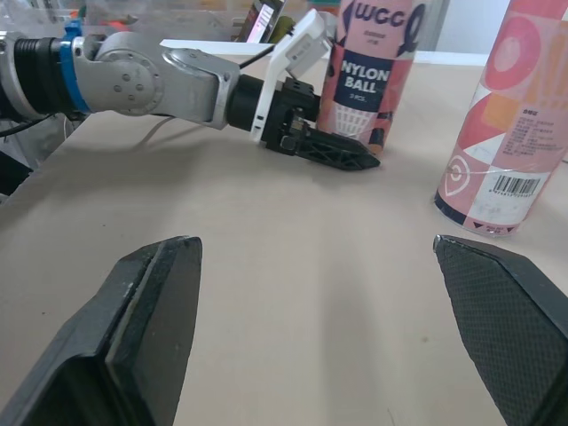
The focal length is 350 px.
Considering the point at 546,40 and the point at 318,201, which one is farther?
the point at 318,201

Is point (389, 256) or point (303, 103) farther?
point (303, 103)

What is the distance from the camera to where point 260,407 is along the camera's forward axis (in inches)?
5.78

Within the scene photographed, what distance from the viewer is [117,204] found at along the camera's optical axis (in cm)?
25.5

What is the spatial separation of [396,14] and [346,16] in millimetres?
35

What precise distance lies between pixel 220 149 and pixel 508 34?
23.3cm

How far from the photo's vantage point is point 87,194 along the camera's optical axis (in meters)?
0.262

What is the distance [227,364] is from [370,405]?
0.066 metres

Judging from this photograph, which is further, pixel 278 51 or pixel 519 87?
pixel 278 51

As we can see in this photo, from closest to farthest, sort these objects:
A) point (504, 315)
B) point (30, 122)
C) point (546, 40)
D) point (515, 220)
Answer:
point (504, 315)
point (546, 40)
point (515, 220)
point (30, 122)

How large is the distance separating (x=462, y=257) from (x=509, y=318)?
0.021 meters

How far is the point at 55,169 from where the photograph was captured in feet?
0.942

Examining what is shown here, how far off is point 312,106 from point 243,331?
209 millimetres

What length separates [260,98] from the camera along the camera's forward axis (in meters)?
0.292

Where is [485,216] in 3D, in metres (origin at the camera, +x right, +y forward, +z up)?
(0.140, 0.240, -0.002)

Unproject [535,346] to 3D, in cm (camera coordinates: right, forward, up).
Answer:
(4.7, 6.3, -2.5)

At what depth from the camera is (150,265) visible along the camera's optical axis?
0.237 ft

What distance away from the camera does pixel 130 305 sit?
0.204ft

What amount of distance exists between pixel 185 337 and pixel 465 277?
71 mm

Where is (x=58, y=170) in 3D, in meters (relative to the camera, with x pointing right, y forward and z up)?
(-0.186, 0.286, 0.035)

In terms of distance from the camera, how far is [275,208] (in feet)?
0.858

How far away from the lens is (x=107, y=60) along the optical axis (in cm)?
27.0

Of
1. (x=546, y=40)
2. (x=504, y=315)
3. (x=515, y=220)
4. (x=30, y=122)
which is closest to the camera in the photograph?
(x=504, y=315)
